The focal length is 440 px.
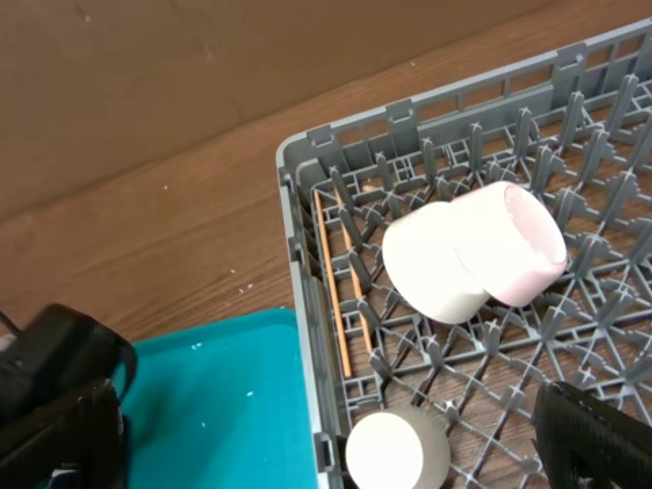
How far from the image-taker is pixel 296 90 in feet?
2.21

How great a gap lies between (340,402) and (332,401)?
1.20 inches

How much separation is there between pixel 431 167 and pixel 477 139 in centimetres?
6.1

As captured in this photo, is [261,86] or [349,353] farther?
[261,86]

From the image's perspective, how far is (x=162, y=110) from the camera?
0.65 meters

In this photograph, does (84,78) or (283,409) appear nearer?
(283,409)

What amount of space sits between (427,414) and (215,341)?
0.27 meters

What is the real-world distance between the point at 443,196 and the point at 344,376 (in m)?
0.23

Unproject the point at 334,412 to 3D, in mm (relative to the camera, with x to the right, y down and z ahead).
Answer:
(8, 153, 401)

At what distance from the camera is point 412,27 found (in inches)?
24.54

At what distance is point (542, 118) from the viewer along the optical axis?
0.52 m

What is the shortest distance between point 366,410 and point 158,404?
0.823 feet

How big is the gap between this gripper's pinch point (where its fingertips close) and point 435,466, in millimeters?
285

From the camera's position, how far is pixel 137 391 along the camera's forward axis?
536mm

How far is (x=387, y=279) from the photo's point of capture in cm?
50.4

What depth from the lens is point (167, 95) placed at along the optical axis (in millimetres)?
633

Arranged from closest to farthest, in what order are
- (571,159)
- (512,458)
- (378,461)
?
(378,461), (512,458), (571,159)

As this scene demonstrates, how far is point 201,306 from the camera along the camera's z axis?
0.57m

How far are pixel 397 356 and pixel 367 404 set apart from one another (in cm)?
5.7

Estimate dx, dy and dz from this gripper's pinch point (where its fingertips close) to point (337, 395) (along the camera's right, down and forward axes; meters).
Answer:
(0.011, 0.112, 0.333)

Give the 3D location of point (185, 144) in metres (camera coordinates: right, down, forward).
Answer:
(-0.228, -0.162, 0.714)

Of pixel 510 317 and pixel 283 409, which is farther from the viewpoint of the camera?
pixel 283 409

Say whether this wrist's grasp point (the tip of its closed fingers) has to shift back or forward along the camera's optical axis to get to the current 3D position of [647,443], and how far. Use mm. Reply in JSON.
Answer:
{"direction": "back", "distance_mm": 30}

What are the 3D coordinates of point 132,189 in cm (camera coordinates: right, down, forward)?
(-31.3, -8.9, 71.1)

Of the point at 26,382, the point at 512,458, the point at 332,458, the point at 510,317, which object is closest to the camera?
the point at 26,382

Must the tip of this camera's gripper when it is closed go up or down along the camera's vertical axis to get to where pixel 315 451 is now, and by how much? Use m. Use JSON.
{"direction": "down", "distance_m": 0.131}

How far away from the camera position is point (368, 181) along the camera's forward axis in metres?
0.56
